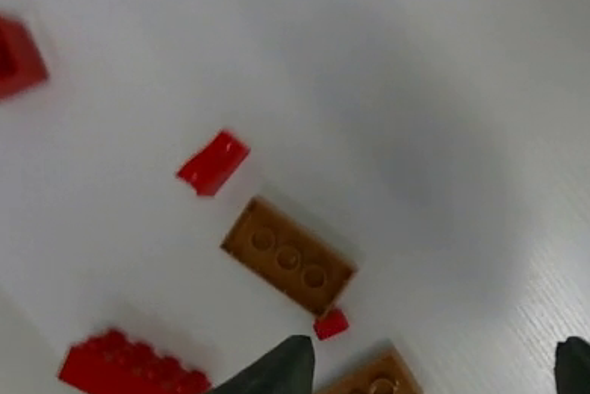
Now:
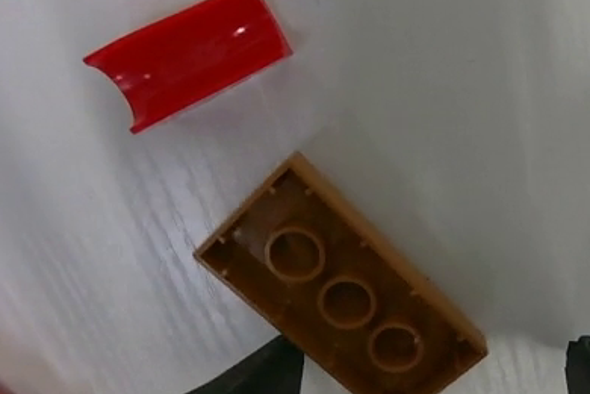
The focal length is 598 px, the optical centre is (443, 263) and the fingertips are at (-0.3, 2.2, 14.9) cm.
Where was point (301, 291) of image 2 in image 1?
[267, 257]
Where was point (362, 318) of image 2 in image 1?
[296, 266]
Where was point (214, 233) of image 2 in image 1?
[227, 236]
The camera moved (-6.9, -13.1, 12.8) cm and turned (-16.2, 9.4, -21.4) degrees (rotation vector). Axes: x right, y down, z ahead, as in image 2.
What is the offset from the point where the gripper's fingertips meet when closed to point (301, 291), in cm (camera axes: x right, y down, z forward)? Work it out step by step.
Match in image 1: (267, 257)
Lens distortion: small
Corrected for the turn = (267, 257) rotated by (16.2, -9.4, 21.4) degrees = (191, -14)
Parallax in y = -14 - 291 = -305 px
Pixels from centre = -14 - 263 = -277 px
Depth = (focal length * move down - pixels from centre * move ahead) / parallax = (598 * (-13.1) - (-277) * 12.8) / (-305) = (-7833.8 - (-3545.6)) / (-305) = -4288.2 / (-305) = 14.1 cm
Right of the camera = (x - centre x) * depth / focal length = (301 - 443) * 14.1 / 598 = -3.3 cm
Down from the camera = (y - centre y) * depth / focal length = (291 - 263) * 14.1 / 598 = 0.7 cm
Offset = (right, down, depth) - fingertips = (-3.3, 0.7, 14.1) - (-0.3, 2.2, 14.9) = (-3.0, -1.5, -0.8) cm
Is that point where the fingertips would close? maybe
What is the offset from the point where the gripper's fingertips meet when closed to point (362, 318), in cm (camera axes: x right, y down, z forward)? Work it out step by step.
Match in image 1: (296, 266)
Lens distortion: small
Corrected for the turn = (296, 266) rotated by (16.2, -9.4, 21.4) degrees = (221, 10)
Parallax in y = 10 - 318 = -308 px
Pixels from centre = 10 - 263 = -253 px
Depth = (focal length * move down - pixels from centre * move ahead) / parallax = (598 * (-13.1) - (-253) * 12.8) / (-308) = (-7833.8 - (-3238.4)) / (-308) = -4595.4 / (-308) = 14.9 cm
Right of the camera = (x - centre x) * depth / focal length = (362 - 443) * 14.9 / 598 = -2.0 cm
Down from the camera = (y - centre y) * depth / focal length = (318 - 263) * 14.9 / 598 = 1.4 cm
Offset = (right, down, depth) - fingertips = (-2.0, 1.4, 14.9) - (-0.3, 2.2, 14.9) = (-1.7, -0.8, 0.0) cm
Is that point where the fingertips would close? maybe
